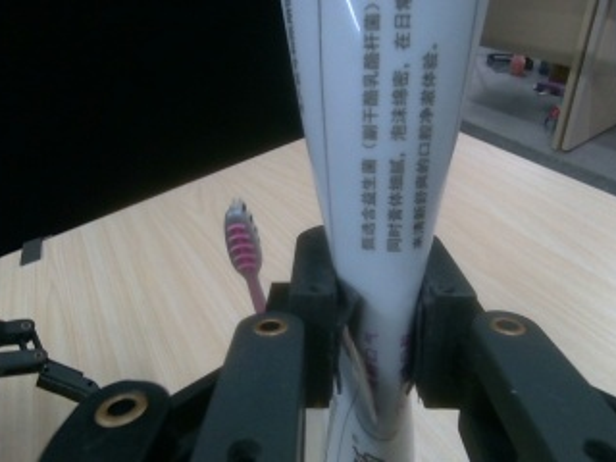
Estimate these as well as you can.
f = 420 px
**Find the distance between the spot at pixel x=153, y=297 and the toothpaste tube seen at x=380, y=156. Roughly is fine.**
Approx. 0.38 m.

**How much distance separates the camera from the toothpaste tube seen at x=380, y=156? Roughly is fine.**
Approx. 0.07 m.

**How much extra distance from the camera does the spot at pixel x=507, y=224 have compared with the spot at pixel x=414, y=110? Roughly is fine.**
Approx. 0.35 m.

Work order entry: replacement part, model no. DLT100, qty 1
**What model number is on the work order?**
The work order lists model number DLT100.

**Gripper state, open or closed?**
Closed around an object

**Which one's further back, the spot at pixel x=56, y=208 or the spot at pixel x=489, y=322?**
The spot at pixel x=56, y=208.

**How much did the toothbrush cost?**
Can't tell from the photo

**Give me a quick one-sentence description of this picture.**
A black gripper holds a white tube with Chinese text over a light wood table, with a pink and grey toothbrush behind it and another black jointed arm part at the left edge.

